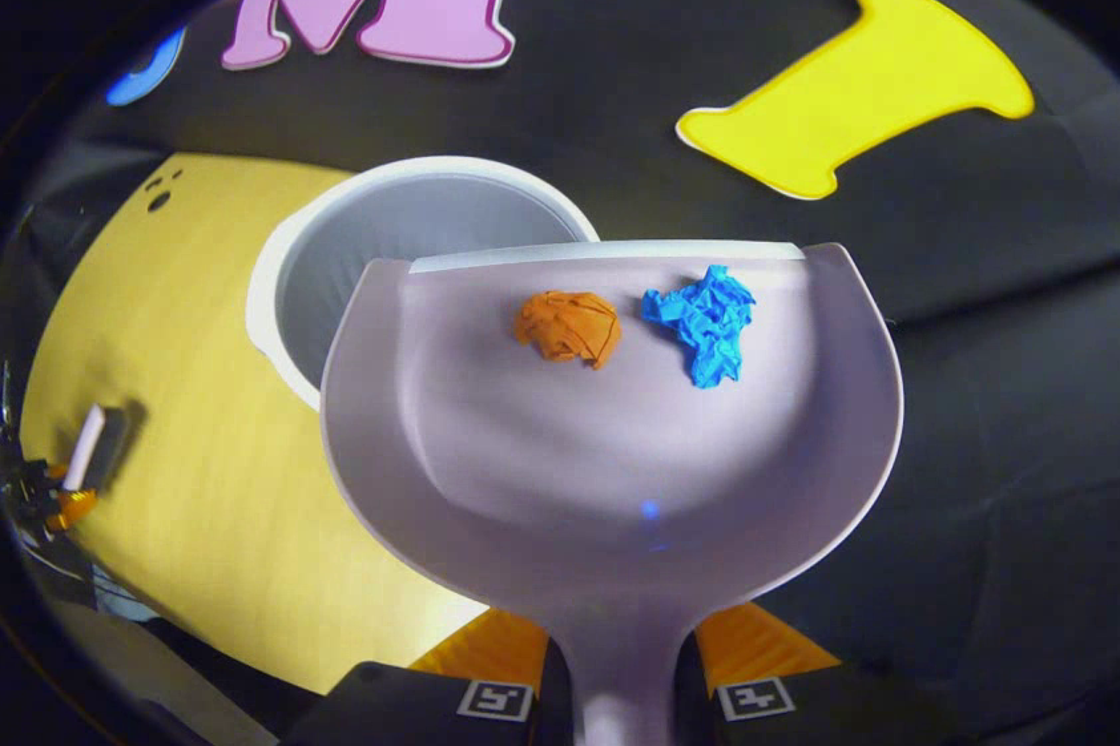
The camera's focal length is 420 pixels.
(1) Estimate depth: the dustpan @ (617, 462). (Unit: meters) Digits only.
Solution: 0.161
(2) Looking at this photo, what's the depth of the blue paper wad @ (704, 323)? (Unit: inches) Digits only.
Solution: 6.2
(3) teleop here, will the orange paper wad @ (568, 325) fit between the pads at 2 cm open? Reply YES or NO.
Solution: NO
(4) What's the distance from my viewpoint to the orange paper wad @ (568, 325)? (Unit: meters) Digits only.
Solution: 0.158
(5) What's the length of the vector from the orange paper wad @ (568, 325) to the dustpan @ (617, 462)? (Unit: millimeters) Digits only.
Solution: 62
